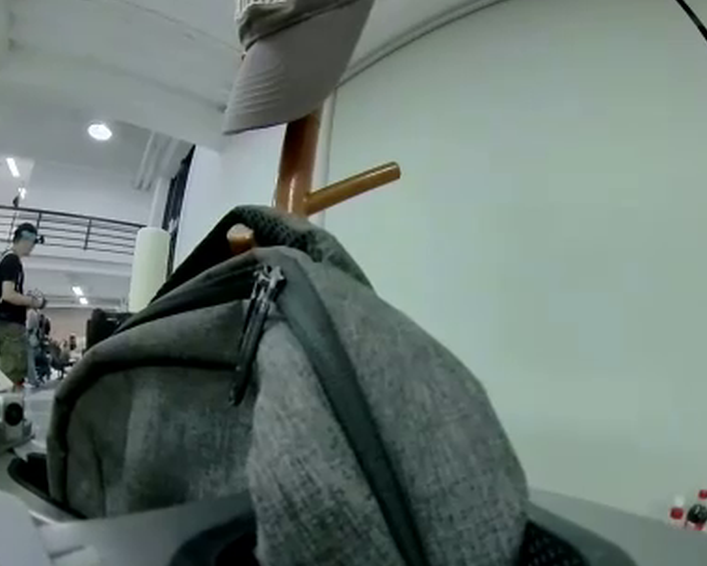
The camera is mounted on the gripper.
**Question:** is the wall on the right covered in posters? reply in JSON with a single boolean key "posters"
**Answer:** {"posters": false}

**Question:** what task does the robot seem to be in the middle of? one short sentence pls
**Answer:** It seems to be handling the grey bag at the wooden stand, maybe hanging it up or taking it down.

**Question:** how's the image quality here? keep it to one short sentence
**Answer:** The scene is evenly lit but the image is a bit soft, with washed-out colours.

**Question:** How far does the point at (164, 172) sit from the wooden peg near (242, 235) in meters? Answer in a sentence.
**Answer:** The estimated distance from the point at (164, 172) to the wooden peg near (242, 235) is 6.41 m.

